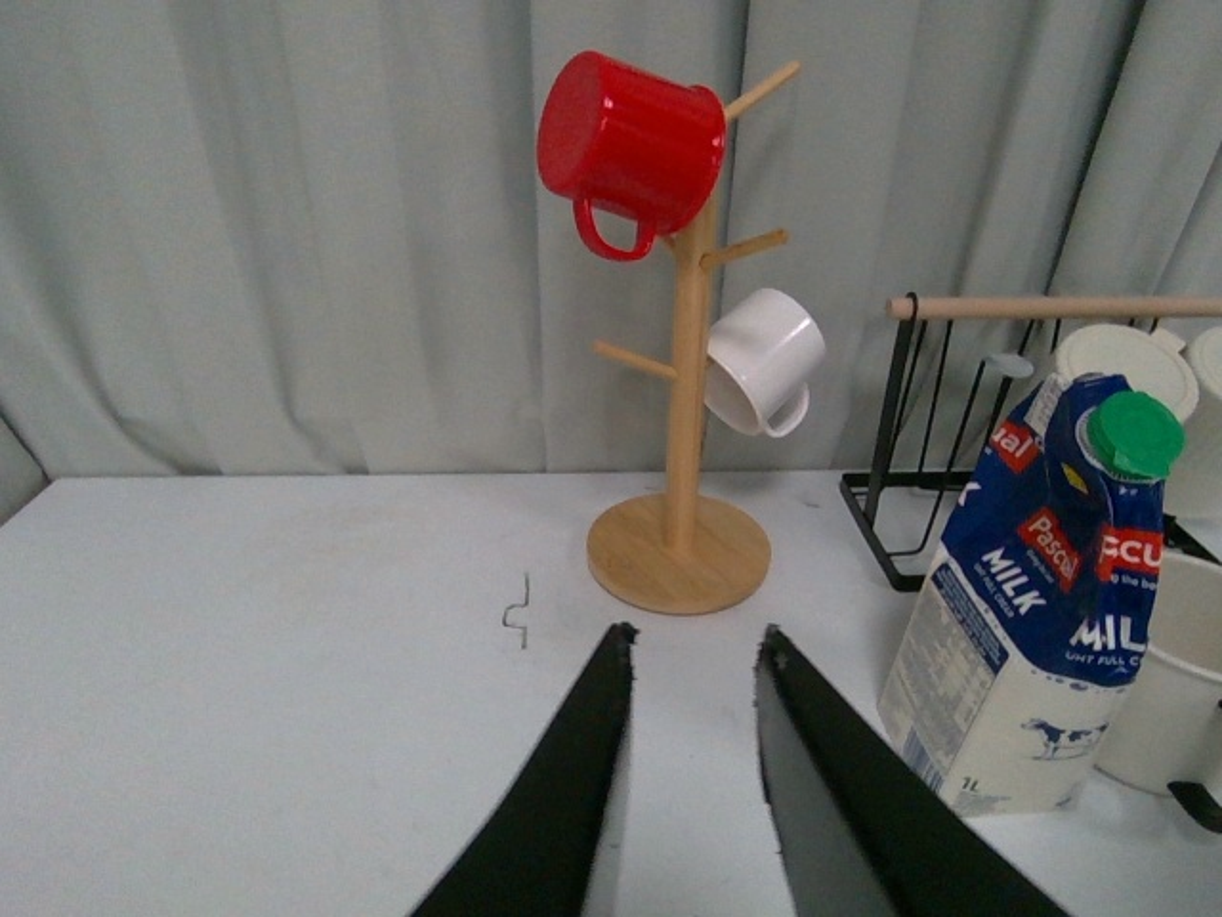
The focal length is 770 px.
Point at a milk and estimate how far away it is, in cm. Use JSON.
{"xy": [1039, 610], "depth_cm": 30.0}
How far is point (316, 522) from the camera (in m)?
0.569
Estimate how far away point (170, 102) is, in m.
0.434
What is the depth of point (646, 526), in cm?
53.4
